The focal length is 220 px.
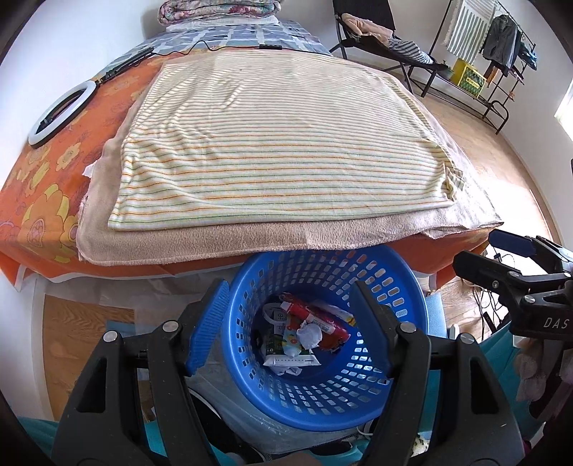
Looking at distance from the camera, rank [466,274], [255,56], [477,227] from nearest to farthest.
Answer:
[466,274] < [477,227] < [255,56]

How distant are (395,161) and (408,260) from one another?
7.48 inches

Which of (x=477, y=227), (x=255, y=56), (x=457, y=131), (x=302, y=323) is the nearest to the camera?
(x=477, y=227)

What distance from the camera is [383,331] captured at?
70 mm

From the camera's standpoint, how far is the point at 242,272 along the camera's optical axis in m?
0.229

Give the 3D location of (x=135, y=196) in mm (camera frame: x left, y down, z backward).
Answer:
(156, -31, -187)

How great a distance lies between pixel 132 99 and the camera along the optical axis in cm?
30.4

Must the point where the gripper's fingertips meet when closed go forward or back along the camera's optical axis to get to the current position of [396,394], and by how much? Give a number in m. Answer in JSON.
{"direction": "back", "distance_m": 0.088}

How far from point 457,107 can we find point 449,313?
7.146ft

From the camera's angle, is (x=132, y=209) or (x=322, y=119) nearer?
(x=132, y=209)

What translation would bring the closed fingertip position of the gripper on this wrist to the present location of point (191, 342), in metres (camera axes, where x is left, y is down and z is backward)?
(0.034, 0.007, 0.064)

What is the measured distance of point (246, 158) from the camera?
9.17 inches

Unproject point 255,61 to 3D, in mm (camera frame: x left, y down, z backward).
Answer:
(70, -358, -378)

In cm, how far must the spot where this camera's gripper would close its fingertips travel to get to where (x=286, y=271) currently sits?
21.9

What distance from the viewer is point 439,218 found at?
0.789 feet

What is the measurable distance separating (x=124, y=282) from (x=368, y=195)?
536 millimetres

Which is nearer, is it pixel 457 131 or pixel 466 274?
pixel 466 274

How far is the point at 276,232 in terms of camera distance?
0.636 ft

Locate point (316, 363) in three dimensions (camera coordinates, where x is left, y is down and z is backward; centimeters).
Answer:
(-5.0, 23.5, -32.6)

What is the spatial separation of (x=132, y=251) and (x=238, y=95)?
269 millimetres

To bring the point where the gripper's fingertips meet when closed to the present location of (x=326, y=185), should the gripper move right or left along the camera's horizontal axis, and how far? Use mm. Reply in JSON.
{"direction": "right", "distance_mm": 42}

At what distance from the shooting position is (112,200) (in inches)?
7.15

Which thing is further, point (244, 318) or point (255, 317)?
point (255, 317)

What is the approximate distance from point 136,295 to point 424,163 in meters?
0.623

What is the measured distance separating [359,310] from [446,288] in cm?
64.0

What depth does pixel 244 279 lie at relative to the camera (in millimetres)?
230

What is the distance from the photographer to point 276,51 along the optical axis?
42.9cm
